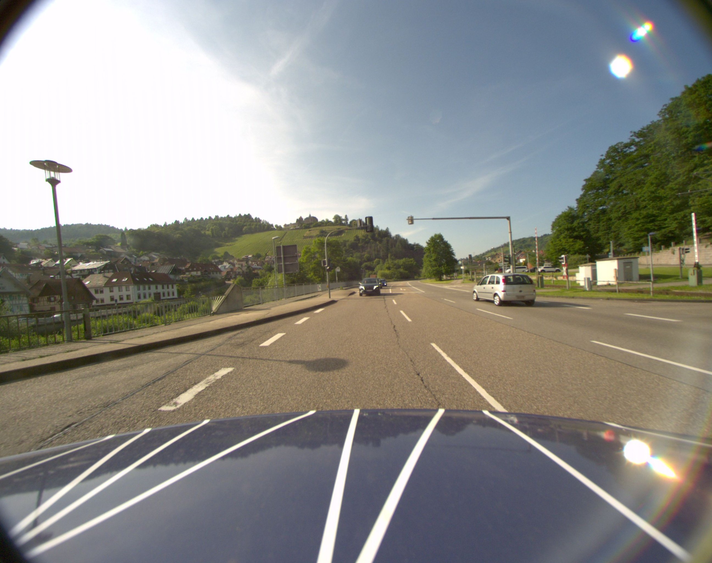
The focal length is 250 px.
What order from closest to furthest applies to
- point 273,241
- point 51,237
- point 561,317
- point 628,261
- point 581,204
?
point 51,237, point 561,317, point 273,241, point 628,261, point 581,204

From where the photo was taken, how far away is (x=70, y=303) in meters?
64.2

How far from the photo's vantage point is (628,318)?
812 centimetres

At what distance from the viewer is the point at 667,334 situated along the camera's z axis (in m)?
5.96

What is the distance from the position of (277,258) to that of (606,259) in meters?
33.1

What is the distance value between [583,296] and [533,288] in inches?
268

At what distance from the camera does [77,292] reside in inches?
2604

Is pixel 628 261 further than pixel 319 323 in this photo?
Yes

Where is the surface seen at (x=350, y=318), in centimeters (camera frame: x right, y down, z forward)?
(-31, 145, 1064)

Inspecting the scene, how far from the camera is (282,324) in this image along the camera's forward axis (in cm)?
994

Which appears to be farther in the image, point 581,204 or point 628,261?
point 581,204

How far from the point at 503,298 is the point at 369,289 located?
12.0 metres

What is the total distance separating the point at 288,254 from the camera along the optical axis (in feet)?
70.1

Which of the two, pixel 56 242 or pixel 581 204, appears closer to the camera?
pixel 56 242

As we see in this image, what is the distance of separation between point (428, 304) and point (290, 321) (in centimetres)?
731

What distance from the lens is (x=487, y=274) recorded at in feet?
130

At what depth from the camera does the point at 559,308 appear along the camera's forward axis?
1081 centimetres

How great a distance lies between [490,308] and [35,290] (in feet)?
287

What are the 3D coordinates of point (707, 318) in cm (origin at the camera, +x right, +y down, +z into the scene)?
(1092, 106, 779)

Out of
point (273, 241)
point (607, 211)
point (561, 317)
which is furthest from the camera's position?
point (607, 211)

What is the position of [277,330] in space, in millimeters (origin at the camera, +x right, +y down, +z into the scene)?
(-2808, 1605, 8736)

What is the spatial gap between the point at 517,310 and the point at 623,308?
13.5 ft

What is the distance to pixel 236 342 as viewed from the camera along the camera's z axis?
23.7 feet
